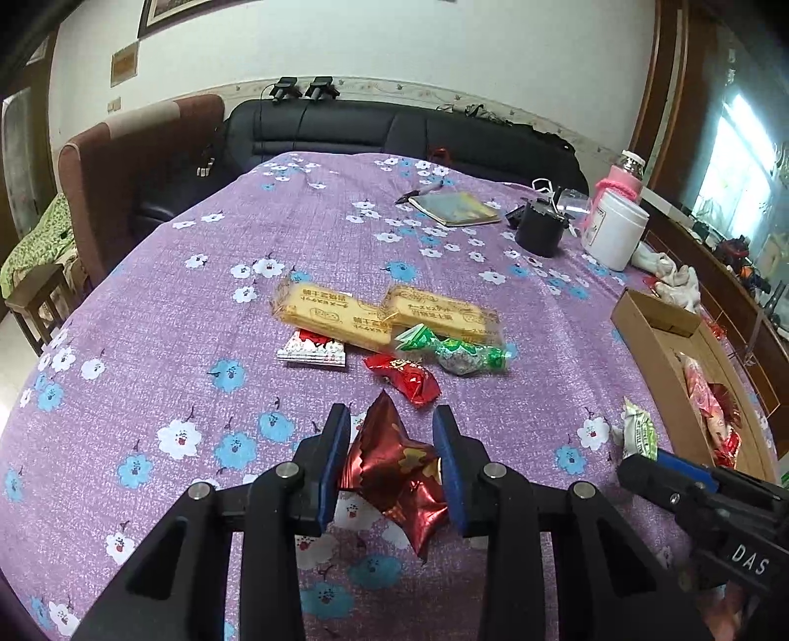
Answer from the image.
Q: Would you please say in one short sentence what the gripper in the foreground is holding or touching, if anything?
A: The gripper is holding a shiny dark-red wrapped item between its jaws.
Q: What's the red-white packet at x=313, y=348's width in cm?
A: 2
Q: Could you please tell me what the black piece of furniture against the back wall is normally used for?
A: Sitting on
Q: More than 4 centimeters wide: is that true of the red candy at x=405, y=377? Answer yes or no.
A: No.
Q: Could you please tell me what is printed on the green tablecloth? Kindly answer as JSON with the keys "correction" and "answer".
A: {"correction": "The tablecloth is purple, not green.", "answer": "White and blue flowers"}
